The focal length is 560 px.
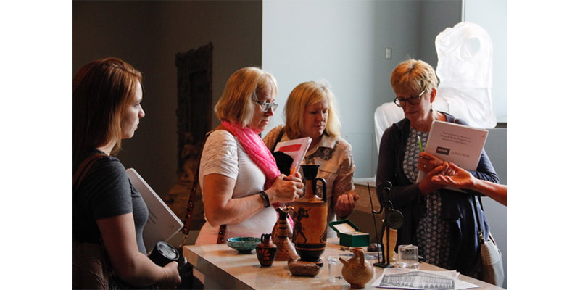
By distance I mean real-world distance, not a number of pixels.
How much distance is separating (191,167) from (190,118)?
2.40 ft

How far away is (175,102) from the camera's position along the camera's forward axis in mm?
8633

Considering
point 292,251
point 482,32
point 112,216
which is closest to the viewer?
point 112,216

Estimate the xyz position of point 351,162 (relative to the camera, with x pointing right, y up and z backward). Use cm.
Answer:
(33, -9, -295)

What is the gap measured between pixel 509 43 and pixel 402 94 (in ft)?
4.46

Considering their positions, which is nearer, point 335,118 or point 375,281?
point 375,281

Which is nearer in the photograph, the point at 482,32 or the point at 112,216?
the point at 112,216

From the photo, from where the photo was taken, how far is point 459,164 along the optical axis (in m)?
2.55

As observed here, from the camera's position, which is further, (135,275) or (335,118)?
(335,118)

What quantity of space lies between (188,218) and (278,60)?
9.74 ft

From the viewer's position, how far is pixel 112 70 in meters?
1.65

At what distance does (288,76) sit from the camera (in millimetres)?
5105

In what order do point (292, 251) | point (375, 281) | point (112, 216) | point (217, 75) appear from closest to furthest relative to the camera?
point (112, 216) < point (375, 281) < point (292, 251) < point (217, 75)

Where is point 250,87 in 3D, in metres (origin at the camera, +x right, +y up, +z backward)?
(-0.17, 0.25, -2.42)

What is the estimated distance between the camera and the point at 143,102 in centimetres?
944

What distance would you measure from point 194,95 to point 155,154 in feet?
7.24

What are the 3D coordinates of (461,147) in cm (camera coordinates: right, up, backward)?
(77, -1, -252)

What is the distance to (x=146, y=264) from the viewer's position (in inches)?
65.4

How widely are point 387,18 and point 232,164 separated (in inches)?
146

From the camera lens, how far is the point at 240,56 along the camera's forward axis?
5.83 metres

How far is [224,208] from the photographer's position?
2.26m

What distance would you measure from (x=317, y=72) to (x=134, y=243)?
12.6 feet

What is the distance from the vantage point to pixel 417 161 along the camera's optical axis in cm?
261
